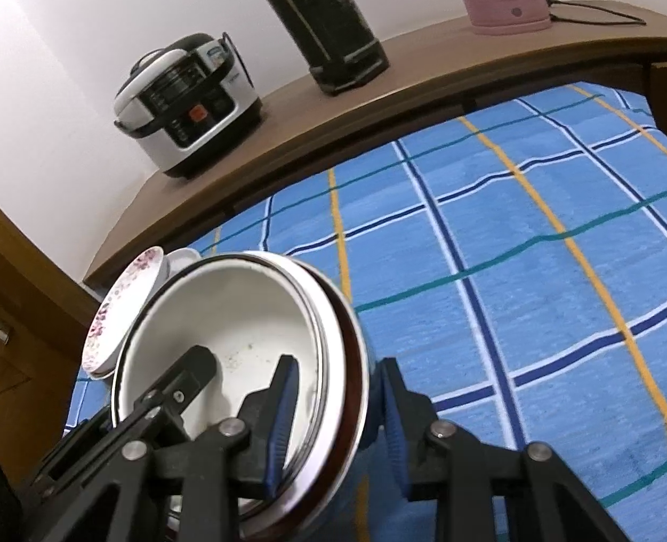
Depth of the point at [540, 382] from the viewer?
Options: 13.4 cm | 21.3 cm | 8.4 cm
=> 13.4 cm
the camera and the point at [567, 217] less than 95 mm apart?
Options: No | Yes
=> No
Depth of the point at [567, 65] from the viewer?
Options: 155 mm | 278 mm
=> 278 mm
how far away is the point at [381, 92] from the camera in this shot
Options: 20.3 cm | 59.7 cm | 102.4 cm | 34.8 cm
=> 34.8 cm
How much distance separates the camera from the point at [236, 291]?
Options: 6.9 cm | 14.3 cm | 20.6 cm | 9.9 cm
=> 14.3 cm
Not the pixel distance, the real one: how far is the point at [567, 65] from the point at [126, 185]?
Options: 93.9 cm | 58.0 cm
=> 93.9 cm
